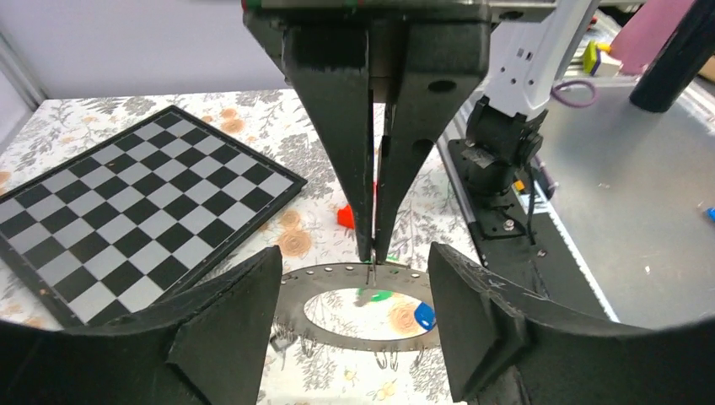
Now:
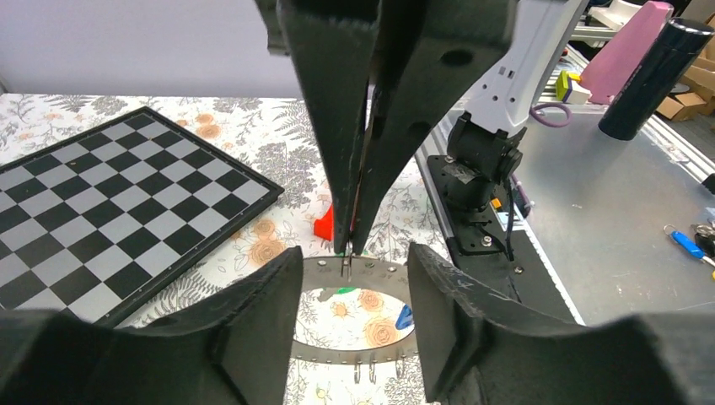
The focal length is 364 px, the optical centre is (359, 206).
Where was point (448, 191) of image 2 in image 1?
[469, 176]
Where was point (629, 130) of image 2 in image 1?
[664, 101]
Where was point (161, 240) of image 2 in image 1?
[195, 235]
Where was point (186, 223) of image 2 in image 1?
[217, 217]
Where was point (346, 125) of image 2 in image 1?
[353, 146]
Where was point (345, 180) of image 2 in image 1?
[361, 195]
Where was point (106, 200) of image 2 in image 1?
[143, 198]
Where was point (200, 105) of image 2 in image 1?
[223, 100]
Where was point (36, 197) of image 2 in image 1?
[82, 197]
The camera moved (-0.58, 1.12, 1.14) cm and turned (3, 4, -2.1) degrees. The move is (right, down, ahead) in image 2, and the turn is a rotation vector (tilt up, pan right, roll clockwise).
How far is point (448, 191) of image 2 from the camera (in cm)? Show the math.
Match in image 1: (469, 176)
Lens distortion: small
Corrected for the turn = (469, 176) rotated by (-3, -4, 2.1) degrees = (442, 199)
Parallax in y = 199 - 191 = 8 px, too small to triangulate
Estimated depth ≈ 53.0 cm
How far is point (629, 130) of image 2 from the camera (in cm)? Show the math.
Match in image 1: (664, 101)
Lens distortion: small
Corrected for the turn = (664, 101) rotated by (-3, -4, 2.1) degrees = (623, 136)
Parallax in x = 623 - 629 = -6 px, too small to triangulate
Estimated depth ≈ 70.1 cm
